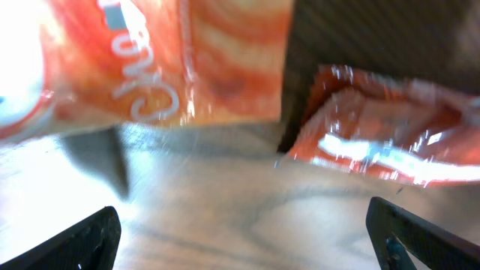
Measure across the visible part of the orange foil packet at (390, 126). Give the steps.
Physical size ≈ 4.0 cm
Endpoints: (381, 178), (399, 81)
Apparent size = √((399 - 381)² + (178 - 81)²) = 99 px
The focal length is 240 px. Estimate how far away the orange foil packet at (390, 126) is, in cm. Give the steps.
Depth = focal length · physical size / apparent size = 240 · 4.0 / 99 = 9.7 cm
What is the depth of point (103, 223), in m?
0.08
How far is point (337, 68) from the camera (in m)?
0.09
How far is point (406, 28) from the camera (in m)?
0.09
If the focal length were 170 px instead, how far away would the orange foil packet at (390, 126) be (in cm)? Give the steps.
Depth = focal length · physical size / apparent size = 170 · 4.0 / 99 = 6.9 cm
